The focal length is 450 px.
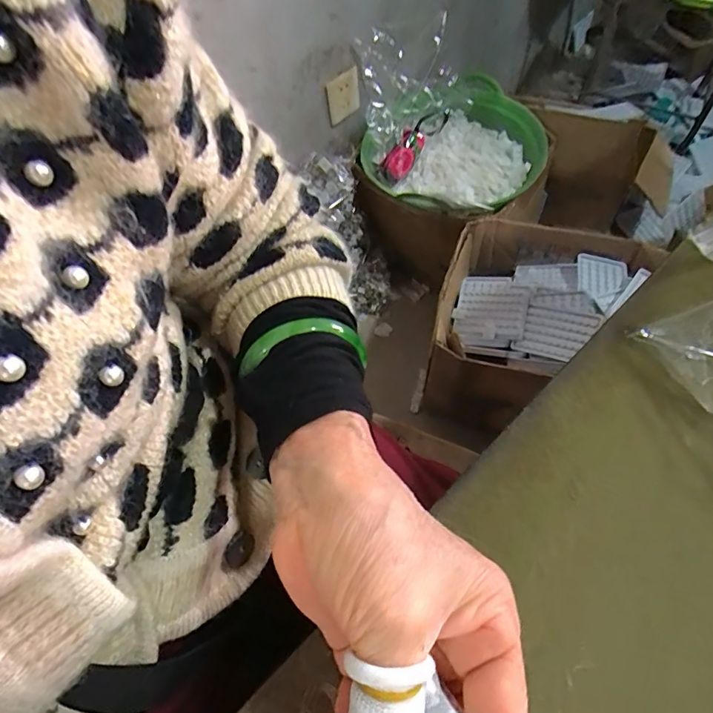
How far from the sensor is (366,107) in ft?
3.126

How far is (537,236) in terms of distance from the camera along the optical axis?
33.77 inches

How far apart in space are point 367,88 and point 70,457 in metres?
0.981

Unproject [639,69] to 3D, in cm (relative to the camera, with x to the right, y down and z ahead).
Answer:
(87.5, -88.8, 140.4)

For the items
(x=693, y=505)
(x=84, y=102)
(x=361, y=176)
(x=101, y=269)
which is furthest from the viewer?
(x=361, y=176)

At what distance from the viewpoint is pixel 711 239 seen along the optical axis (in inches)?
10.51

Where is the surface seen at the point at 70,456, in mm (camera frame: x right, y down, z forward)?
(-99, 35, 157)

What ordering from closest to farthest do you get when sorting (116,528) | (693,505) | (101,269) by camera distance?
(101,269) < (116,528) < (693,505)

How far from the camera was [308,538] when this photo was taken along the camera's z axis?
169 millimetres

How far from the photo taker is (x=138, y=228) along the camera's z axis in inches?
6.80

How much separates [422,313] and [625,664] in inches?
39.08

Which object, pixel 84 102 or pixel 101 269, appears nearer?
pixel 84 102

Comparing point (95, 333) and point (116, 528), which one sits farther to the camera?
point (116, 528)

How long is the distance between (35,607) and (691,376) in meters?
0.351

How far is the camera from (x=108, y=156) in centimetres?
15.6

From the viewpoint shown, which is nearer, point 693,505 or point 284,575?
point 284,575

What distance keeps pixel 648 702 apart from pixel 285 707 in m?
0.165

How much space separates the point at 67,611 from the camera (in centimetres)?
17.5

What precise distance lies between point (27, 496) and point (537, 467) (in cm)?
23.6

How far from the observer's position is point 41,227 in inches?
5.88

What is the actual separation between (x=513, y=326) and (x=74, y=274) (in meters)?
0.746

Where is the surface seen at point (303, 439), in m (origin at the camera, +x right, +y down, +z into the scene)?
(-0.023, 0.037, 0.199)

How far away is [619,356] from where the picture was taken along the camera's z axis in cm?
28.1
